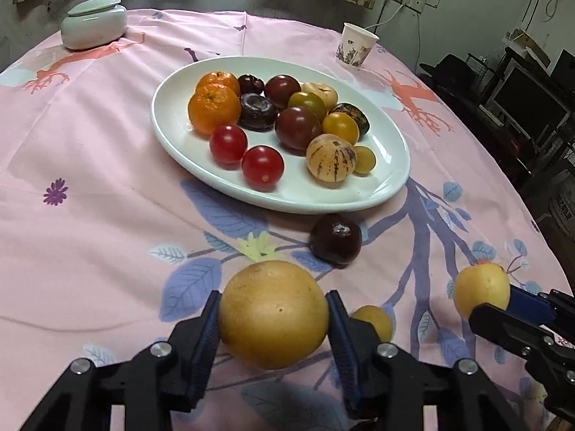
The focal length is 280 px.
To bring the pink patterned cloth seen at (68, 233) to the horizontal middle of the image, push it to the right.
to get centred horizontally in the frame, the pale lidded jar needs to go right.
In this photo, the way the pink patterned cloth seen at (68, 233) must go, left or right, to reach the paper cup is right.
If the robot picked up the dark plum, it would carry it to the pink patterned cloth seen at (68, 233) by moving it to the left in the frame.
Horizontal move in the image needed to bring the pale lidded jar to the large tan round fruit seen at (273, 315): right.
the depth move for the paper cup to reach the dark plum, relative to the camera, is closer
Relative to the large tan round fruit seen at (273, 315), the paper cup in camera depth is farther.
